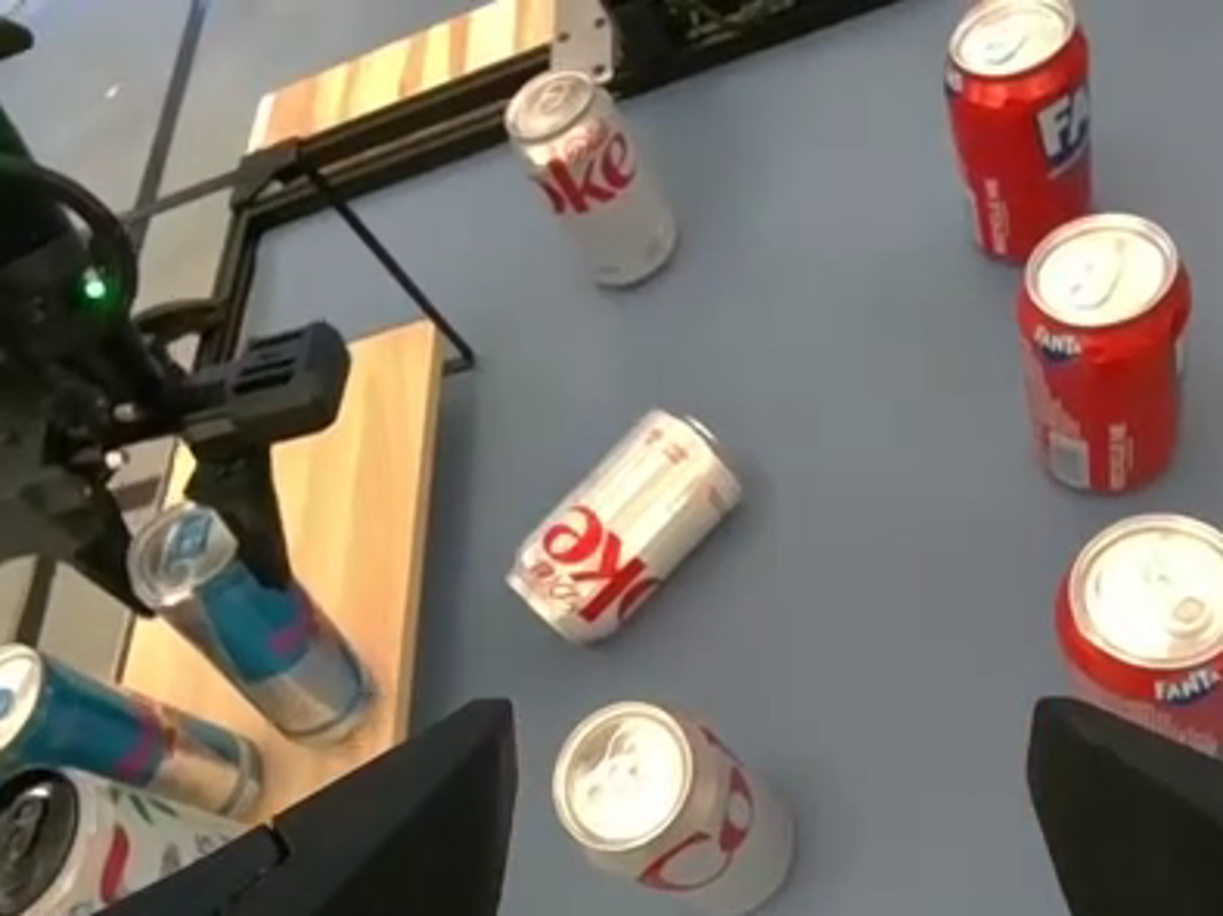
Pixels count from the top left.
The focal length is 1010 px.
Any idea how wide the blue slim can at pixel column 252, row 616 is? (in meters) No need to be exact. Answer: A grasp on the blue slim can at pixel column 252, row 616 requires a jaw opening of about 0.04 meters.
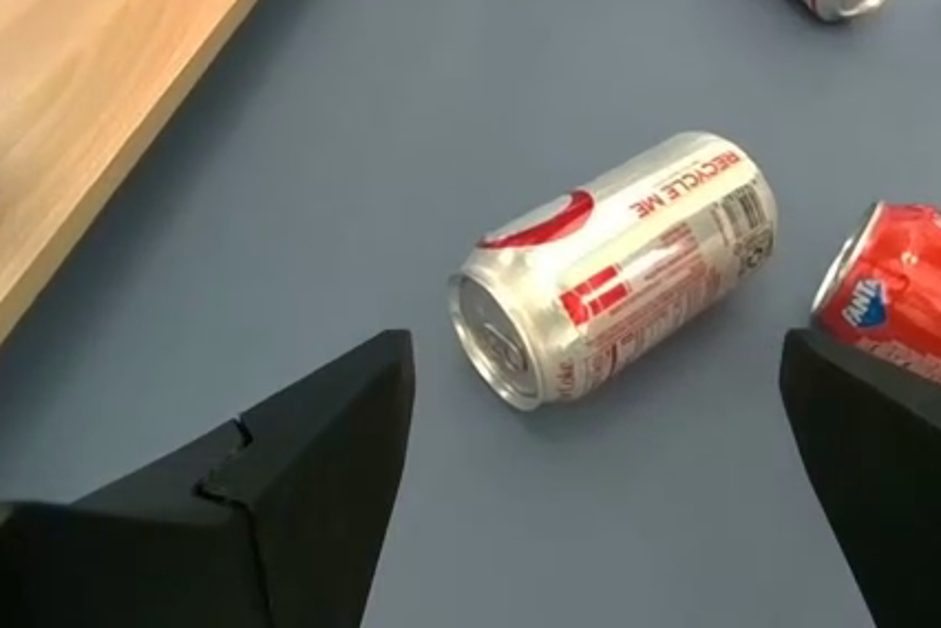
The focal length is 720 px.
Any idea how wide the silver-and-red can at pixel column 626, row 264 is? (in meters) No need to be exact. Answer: A grasp on the silver-and-red can at pixel column 626, row 264 requires a jaw opening of about 0.06 meters.
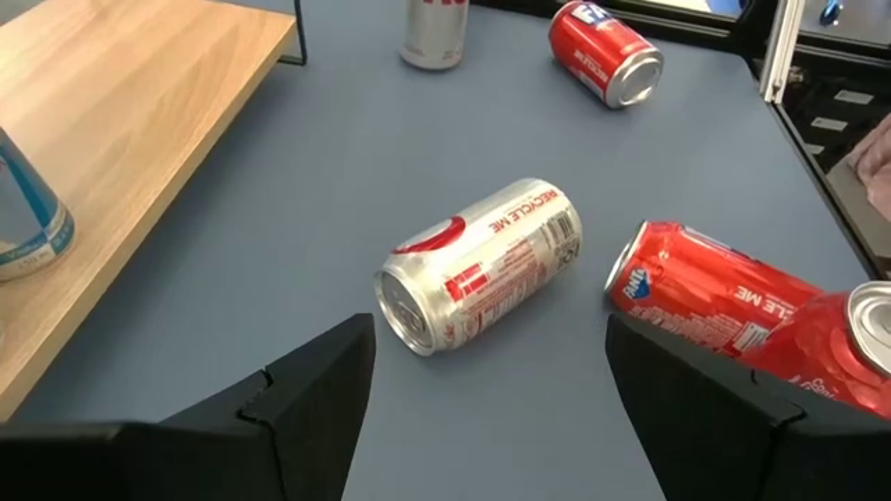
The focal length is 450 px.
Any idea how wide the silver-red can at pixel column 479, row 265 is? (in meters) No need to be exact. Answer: A grasp on the silver-red can at pixel column 479, row 265 requires a jaw opening of about 0.06 meters.
